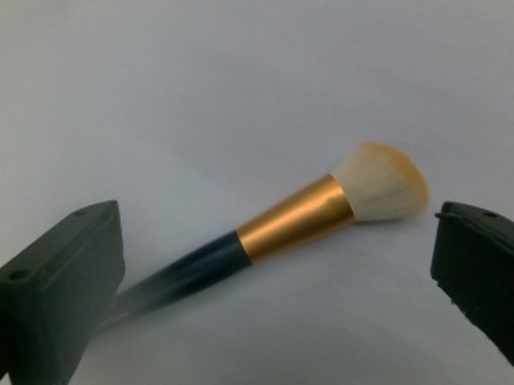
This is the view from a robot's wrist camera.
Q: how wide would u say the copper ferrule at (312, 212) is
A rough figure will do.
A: That'd be about 2 centimetres.
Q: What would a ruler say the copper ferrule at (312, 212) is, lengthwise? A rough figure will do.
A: It measures roughly 4 centimetres.
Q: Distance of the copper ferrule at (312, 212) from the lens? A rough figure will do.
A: Its depth is about 14 centimetres.
